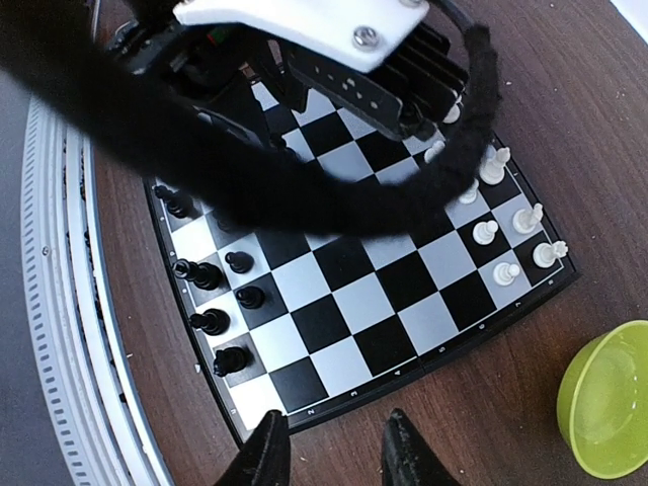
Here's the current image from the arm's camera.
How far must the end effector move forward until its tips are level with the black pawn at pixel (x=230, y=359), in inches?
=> 3.9 inches
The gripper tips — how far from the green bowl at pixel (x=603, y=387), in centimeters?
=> 24.6 centimeters
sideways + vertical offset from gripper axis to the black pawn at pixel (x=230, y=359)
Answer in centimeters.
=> left by 6.7 centimeters, down by 6.9 centimeters
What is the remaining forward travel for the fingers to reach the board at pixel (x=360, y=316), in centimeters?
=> 12.2 centimeters
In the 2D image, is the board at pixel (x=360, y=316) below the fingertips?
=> no
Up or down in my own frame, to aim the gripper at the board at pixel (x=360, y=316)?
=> down
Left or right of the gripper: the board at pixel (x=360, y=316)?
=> right
